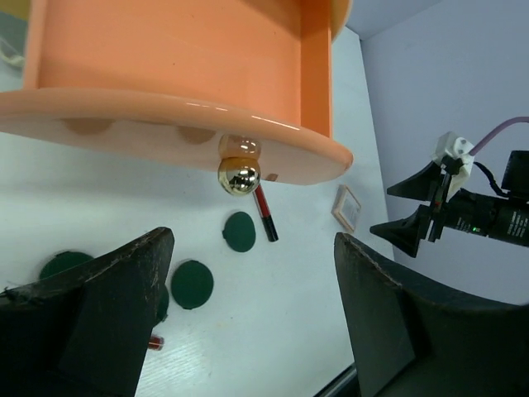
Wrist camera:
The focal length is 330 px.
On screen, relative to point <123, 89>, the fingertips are lower.
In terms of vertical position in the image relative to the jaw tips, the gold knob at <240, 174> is further up.
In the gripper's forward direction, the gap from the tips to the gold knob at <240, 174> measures 3 cm.
